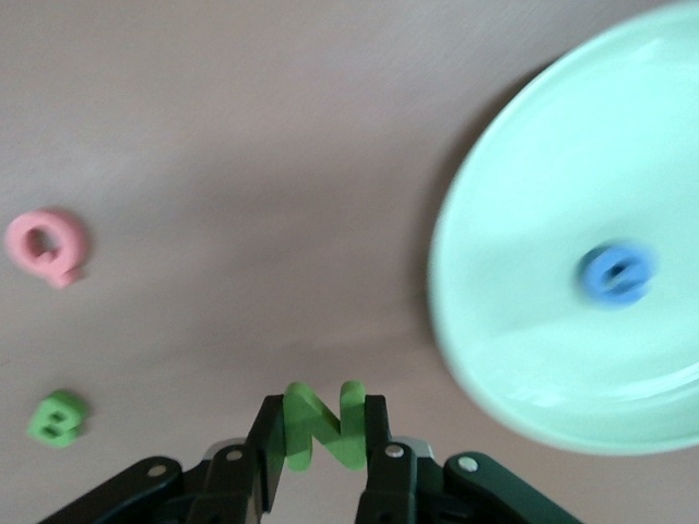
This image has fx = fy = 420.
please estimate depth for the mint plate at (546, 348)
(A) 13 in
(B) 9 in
B
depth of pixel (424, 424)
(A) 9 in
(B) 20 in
A
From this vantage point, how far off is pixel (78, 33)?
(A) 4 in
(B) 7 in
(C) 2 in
B
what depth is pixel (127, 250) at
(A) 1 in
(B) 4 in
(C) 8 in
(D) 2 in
C
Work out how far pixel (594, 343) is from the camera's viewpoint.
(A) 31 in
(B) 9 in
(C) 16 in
B
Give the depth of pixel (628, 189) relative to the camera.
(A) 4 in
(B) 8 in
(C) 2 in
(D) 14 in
B
